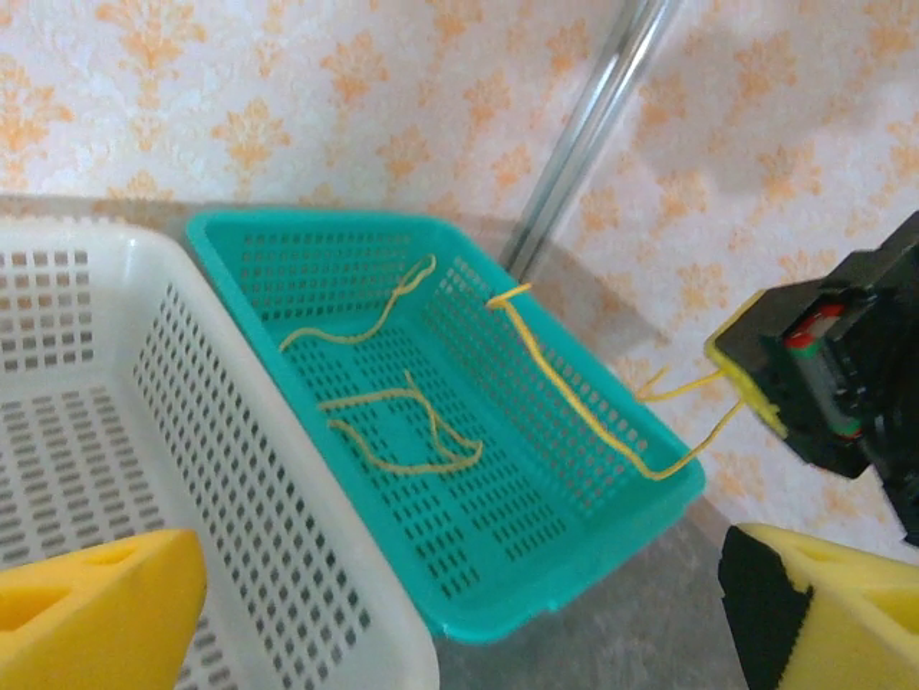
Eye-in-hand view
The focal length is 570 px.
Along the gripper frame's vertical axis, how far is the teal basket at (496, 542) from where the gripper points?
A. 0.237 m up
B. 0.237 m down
B.
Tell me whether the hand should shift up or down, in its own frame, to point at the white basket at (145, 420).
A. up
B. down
B.
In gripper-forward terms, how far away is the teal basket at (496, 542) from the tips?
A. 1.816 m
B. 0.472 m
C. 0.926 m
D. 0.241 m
D.
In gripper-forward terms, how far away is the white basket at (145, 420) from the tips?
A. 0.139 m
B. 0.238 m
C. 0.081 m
B.
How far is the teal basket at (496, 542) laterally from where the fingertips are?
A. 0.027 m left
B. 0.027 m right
B.
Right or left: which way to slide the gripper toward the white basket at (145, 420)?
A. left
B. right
A.
